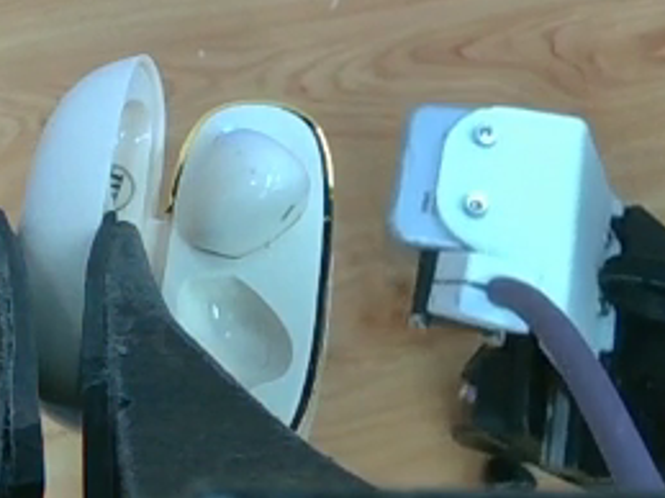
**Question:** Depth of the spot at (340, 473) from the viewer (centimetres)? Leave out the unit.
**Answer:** 7.8

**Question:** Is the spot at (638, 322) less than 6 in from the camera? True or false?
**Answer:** false

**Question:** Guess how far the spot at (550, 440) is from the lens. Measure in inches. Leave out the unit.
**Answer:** 13.1

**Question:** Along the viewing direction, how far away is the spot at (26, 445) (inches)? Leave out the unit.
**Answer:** 3.2

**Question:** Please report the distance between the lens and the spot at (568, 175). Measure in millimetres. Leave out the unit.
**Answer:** 297

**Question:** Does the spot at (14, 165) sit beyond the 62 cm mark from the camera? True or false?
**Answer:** false

